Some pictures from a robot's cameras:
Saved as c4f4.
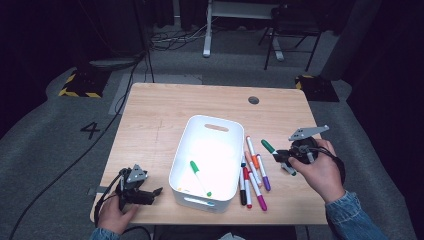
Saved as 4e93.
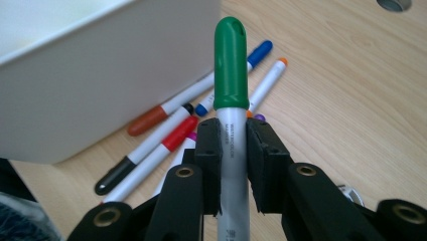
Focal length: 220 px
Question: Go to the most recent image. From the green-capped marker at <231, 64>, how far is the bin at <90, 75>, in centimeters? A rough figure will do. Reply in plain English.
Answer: About 11 cm apart.

